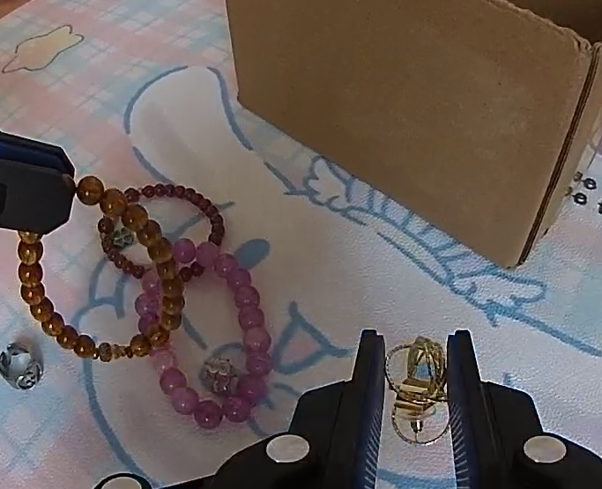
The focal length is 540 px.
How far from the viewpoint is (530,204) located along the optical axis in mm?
183

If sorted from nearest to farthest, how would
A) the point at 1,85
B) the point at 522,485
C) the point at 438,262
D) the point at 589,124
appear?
the point at 522,485 < the point at 589,124 < the point at 438,262 < the point at 1,85

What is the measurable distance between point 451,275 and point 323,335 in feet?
0.198

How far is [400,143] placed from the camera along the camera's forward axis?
0.708ft

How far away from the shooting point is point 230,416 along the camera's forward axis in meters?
0.180

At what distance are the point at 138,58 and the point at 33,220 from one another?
242mm

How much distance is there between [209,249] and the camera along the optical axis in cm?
22.1

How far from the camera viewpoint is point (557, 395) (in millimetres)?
184

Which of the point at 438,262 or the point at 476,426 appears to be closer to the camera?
the point at 476,426

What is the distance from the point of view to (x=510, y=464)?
0.075 m

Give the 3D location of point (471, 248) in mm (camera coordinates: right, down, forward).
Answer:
(73, 2, 227)

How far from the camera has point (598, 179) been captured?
0.828ft

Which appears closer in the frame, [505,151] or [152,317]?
[505,151]

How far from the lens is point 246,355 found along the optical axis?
7.83 inches

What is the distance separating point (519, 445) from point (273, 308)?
0.475 feet

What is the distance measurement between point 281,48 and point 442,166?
0.092m

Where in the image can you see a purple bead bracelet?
(222, 329)

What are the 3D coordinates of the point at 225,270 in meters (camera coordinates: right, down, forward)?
(-0.031, 0.010, 0.217)
